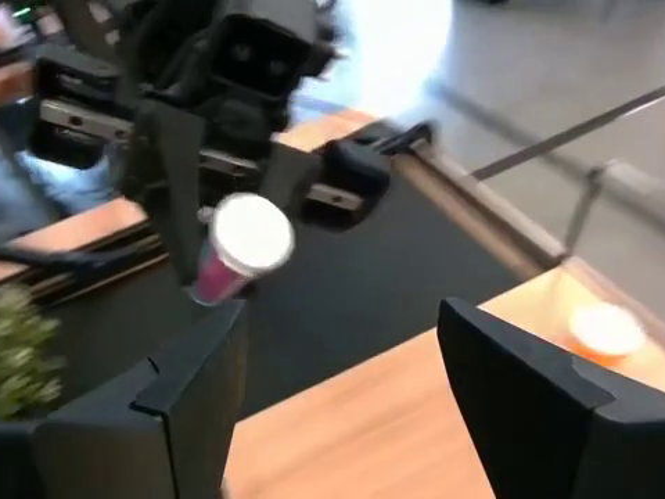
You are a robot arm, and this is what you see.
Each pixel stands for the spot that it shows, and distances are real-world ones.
The distance separating the spot at [633, 215] and the spot at [311, 458] is roughly 1.78 m.
From the lens, the spot at [366, 208] is about 0.27 m away.
The range offset of the spot at [486, 49] beyond the spot at [311, 458] is 2.38 m.
